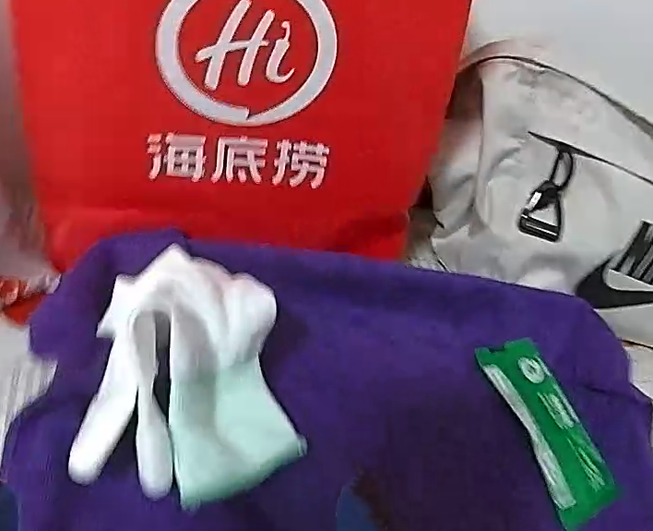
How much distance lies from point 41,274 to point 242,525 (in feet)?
0.66

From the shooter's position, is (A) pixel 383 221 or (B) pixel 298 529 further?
(A) pixel 383 221

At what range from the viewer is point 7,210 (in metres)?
0.30

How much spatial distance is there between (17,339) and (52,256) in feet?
0.20

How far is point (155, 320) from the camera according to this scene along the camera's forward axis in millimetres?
229

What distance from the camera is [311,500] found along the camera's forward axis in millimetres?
252

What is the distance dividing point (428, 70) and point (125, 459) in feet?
0.79

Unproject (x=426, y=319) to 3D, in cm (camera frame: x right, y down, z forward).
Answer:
(6.5, 3.3, 36.1)

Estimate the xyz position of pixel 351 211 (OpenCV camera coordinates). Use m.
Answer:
(0.016, -0.032, 0.334)

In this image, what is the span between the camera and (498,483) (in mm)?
290

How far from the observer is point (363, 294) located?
1.147 ft

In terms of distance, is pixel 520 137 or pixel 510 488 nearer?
pixel 510 488

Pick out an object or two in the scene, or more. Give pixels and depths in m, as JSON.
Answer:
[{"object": "green sachet", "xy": [547, 432], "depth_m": 0.320}, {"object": "purple towel", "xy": [372, 441], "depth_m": 0.290}, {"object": "red paper bag", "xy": [243, 44], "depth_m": 0.255}, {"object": "beige Nike pouch", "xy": [611, 229], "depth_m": 0.363}]

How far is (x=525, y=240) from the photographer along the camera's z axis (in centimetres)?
37.0

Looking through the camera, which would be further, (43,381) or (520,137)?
(520,137)

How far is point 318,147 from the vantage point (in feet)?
0.99

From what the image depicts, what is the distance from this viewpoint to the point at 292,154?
0.30 meters

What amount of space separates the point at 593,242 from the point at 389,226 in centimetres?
15.0
